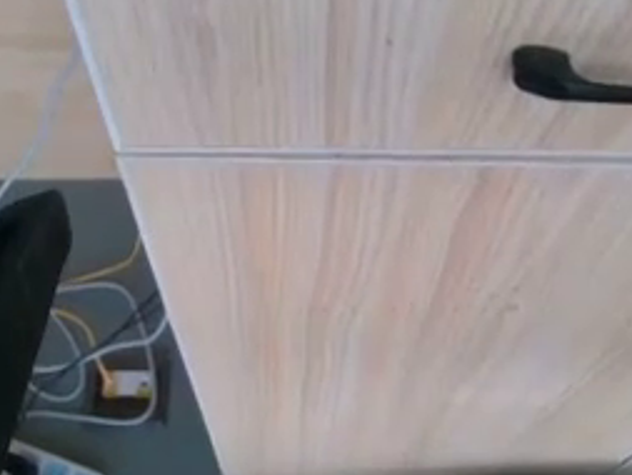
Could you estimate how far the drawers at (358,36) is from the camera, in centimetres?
29.8cm
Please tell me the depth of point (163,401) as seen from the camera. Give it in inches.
41.3in
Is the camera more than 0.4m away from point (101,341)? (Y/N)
Y
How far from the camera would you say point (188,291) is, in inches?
19.0in
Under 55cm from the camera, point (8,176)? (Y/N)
N
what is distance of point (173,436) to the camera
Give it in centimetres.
103.2cm
